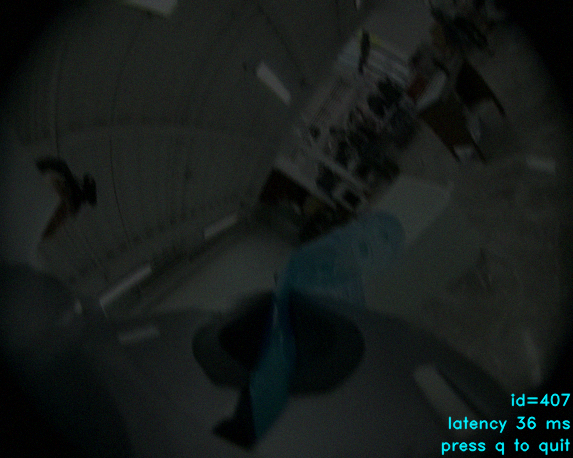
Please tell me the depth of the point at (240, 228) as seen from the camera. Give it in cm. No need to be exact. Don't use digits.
four hundred seventy-nine centimetres

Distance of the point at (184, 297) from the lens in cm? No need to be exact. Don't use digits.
two hundred seventy-seven centimetres

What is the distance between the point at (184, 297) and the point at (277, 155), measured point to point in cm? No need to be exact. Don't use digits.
four hundred sixty-one centimetres

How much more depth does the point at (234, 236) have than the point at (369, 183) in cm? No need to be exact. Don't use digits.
one hundred sixty-two centimetres

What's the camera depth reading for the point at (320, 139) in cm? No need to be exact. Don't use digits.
seven hundred thirty-two centimetres

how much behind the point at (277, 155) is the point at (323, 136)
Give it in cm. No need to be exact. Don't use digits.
three hundred fifty-one centimetres

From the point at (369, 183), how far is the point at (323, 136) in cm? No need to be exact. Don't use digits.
six hundred two centimetres

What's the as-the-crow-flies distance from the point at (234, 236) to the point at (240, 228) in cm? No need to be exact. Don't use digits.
thirty-seven centimetres

